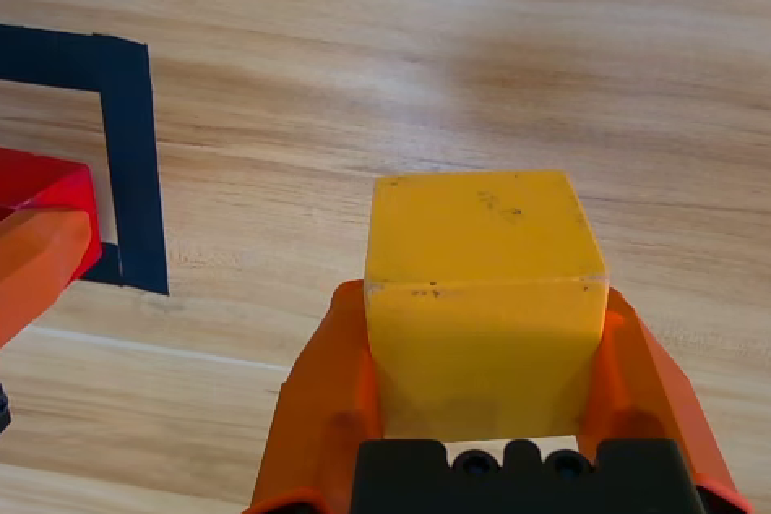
Prompt: distance from camera to the yellow cube?
A) 6.2 inches B) 4.4 inches C) 3.1 inches
Response: B

Prompt: Can the hand, opened 3.1 inches, get around the yellow cube?
A) Yes B) No
Response: A

